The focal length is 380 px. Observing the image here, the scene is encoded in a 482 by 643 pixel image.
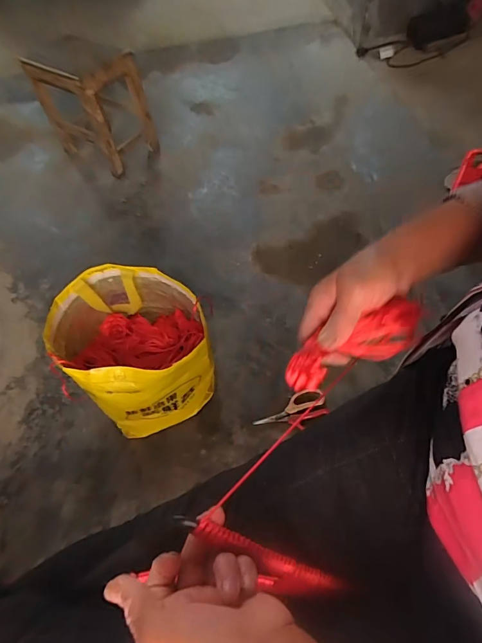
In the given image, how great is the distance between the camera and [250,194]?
1.139 meters

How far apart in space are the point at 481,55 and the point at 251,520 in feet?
4.654

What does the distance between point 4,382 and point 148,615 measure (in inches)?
30.42

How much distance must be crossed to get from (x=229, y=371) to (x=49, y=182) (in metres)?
0.974

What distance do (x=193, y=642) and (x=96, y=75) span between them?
1151 mm

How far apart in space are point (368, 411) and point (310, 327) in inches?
4.65

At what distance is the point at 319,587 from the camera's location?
0.335 metres

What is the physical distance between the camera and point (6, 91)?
1.503 m

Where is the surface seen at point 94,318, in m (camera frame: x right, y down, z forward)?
(-0.285, -0.006, 0.745)

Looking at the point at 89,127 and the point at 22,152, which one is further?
the point at 22,152

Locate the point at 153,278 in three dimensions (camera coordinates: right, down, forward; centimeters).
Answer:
(-15.5, -7.7, 68.4)

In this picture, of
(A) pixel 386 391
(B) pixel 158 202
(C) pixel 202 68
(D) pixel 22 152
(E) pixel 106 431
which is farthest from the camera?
(C) pixel 202 68

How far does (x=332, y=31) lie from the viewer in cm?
141.9

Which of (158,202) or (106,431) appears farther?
(158,202)

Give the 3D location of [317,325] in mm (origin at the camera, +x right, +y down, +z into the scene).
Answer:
(72, 4, 360)

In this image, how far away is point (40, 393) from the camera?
83.8cm

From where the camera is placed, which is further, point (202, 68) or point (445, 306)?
point (202, 68)

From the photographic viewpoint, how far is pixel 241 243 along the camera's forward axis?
1.003 metres

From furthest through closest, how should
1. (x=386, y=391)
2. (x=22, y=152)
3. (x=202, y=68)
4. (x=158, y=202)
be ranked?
(x=202, y=68) > (x=22, y=152) > (x=158, y=202) > (x=386, y=391)

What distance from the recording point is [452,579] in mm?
290

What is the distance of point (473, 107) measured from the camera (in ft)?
3.772

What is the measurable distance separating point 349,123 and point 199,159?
49.4 centimetres

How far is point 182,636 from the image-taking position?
223 mm
